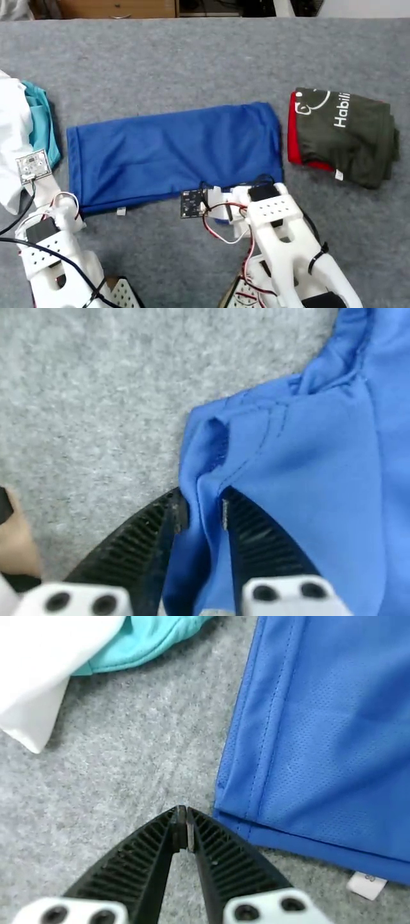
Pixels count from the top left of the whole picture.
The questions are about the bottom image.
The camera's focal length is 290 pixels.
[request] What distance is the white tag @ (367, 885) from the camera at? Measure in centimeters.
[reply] roughly 13.4 cm
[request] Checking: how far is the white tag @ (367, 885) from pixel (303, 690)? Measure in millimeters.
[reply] roughly 93 mm
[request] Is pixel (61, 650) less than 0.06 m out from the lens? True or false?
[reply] false
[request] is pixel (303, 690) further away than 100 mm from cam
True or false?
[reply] true
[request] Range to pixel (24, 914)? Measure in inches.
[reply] roughly 2.8 in
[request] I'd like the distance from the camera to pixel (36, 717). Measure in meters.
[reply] roughly 0.133 m
